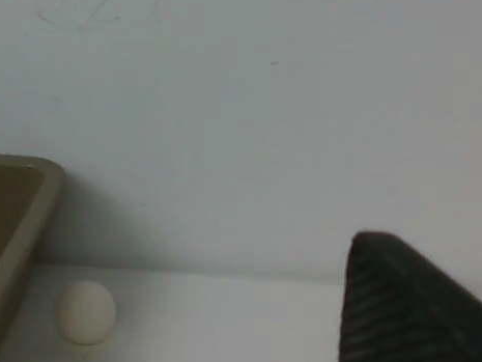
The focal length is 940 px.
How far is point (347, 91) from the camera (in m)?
0.629
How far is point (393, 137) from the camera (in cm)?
63.4
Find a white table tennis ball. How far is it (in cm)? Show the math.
Position in the image: (85, 305)
Edges: (86, 281), (86, 344)
Apparent size = 344 − 281 = 63 px
Actual size ≈ 4.0 cm
Distance = focal length × actual size / apparent size = 940 × 4.0 / 63 = 59.7 cm
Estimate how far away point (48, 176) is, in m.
0.659
